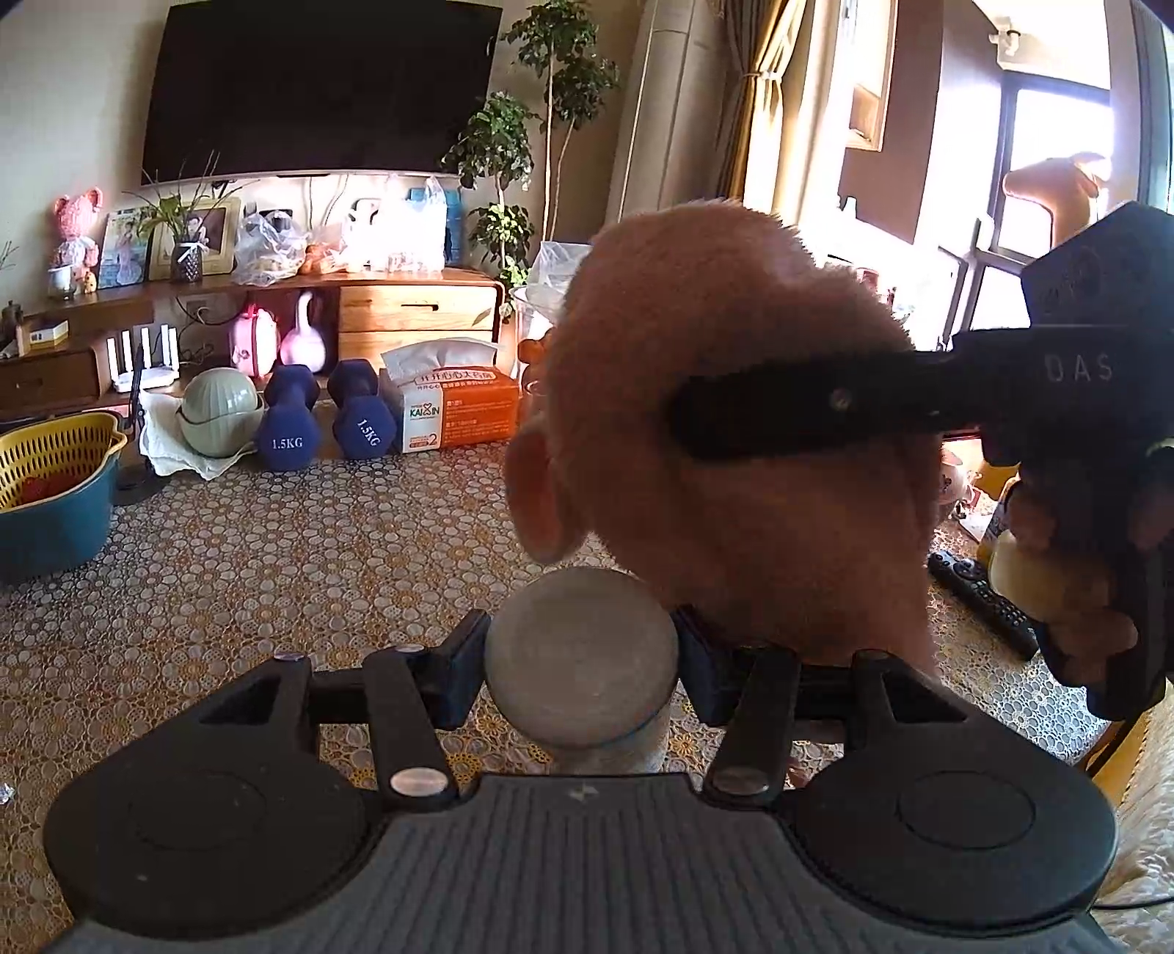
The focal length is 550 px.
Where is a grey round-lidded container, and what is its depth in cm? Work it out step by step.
Location: (579, 638)
Endpoints: (485, 670), (678, 670)
Span in the image = 678 - 485 = 193 px
True span ≈ 4.3 cm
Depth = focal length × true span / span in the image = 550 × 4.3 / 193 = 12.3 cm
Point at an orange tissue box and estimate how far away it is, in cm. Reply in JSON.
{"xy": [455, 412], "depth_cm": 54.0}
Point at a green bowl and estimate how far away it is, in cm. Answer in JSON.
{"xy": [220, 412], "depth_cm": 43.3}
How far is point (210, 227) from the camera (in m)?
1.362
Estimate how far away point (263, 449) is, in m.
0.445
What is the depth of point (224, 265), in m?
1.433
